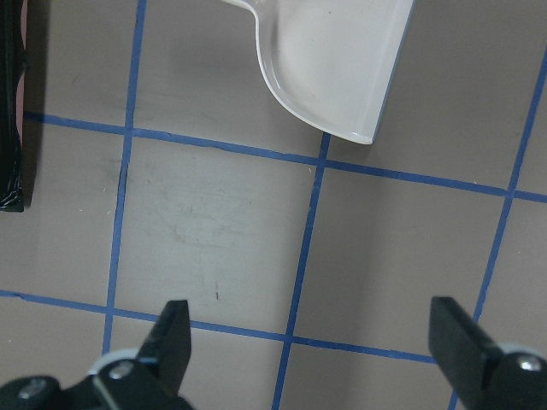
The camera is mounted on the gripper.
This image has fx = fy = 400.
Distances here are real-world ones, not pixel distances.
The Euclidean distance from pixel (x=271, y=384) to pixel (x=284, y=17) measures 470 millimeters.
Pixel (x=378, y=122) has a depth from the camera of 479 millimeters.
Taking depth into account, pixel (x=318, y=171) and pixel (x=378, y=122) are 92 millimeters apart.
Measured from the camera, pixel (x=284, y=17) is 462 millimeters away.
Pixel (x=507, y=311) and pixel (x=238, y=343) are 356 millimeters apart.
Pixel (x=43, y=27) has a depth from the camera of 467 millimeters.
The estimated depth of pixel (x=238, y=343) from the camera is 533 millimeters.
